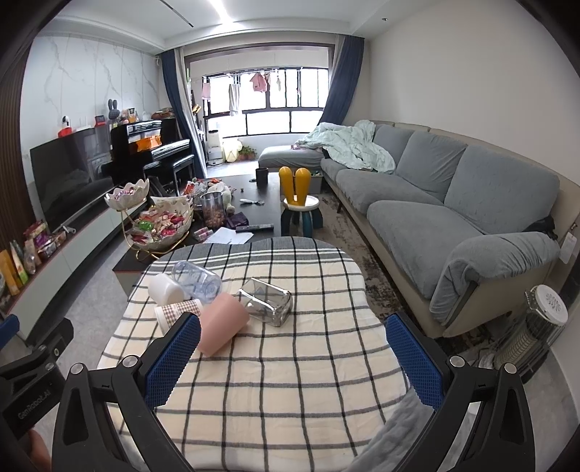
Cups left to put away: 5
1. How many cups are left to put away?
There are 5 cups left to put away.
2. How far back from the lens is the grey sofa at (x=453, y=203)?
1.140 m.
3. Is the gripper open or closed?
The gripper is open.
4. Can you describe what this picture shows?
A gripper with blue pads reaches toward a table with a checked cloth and a few cups on it, in a living room with a sofa, a television and a bright window.
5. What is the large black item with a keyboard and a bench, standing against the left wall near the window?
It is a piano.
